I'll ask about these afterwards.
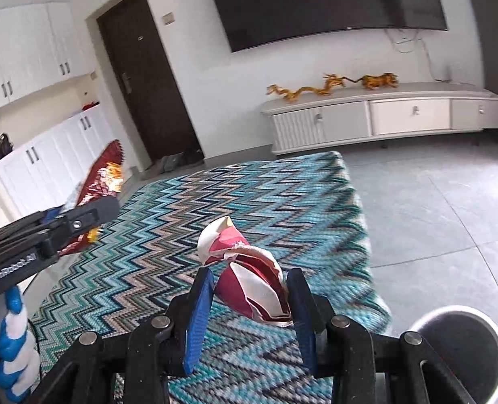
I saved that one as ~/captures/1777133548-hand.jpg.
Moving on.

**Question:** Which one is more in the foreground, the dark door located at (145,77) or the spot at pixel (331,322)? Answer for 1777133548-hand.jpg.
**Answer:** the spot at pixel (331,322)

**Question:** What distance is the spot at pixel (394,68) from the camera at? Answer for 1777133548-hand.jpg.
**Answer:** about 4.3 ft

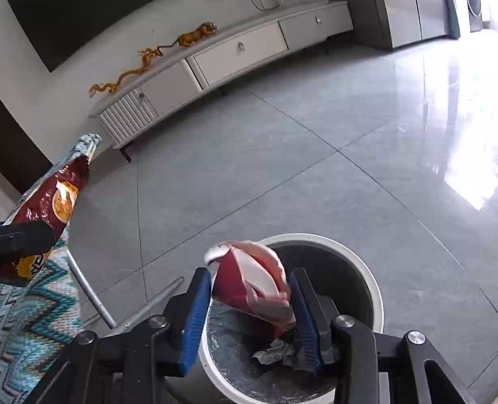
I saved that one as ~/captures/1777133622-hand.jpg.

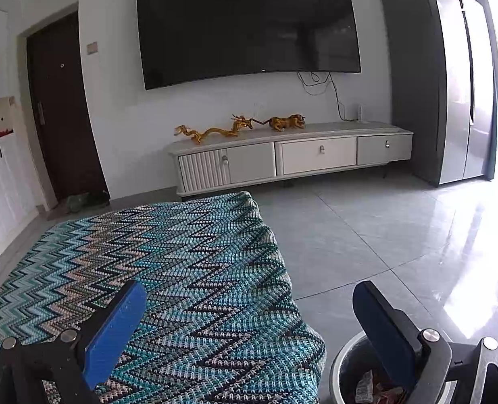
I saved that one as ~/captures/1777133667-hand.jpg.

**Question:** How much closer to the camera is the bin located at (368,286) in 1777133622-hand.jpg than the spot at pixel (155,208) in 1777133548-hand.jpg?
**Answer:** 0.9 ft

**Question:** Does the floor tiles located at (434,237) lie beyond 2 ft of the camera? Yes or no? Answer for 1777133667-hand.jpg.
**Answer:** yes

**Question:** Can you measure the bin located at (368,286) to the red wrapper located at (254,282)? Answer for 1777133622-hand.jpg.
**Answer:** about 0.7 ft

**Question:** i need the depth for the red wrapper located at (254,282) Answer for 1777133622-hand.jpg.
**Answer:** about 0.4 ft

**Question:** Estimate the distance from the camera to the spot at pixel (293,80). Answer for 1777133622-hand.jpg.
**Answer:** about 4.3 ft

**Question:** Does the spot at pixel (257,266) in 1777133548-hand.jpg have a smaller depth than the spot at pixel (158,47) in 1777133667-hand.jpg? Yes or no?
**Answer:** yes

